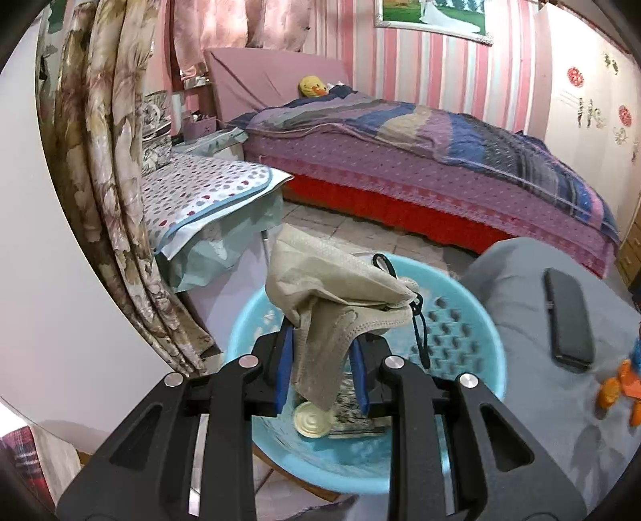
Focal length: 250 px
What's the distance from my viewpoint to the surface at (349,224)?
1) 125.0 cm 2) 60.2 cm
1
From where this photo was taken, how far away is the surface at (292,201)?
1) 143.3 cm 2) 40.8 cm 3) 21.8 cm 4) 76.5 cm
1
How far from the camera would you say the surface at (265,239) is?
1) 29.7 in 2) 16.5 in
1
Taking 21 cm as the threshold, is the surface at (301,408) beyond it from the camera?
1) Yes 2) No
1
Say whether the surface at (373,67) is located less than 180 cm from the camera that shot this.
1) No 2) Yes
1
